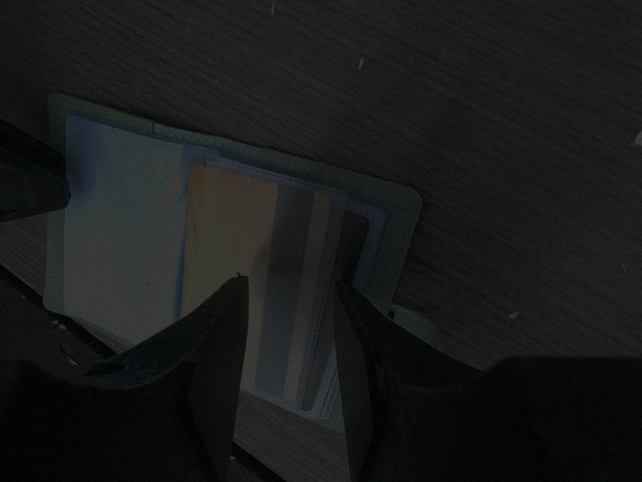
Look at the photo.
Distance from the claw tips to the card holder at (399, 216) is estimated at 4.6 centimeters.
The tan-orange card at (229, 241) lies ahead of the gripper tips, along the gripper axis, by 2.2 centimeters.
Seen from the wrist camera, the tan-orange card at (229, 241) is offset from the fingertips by 2.2 centimeters to the left.
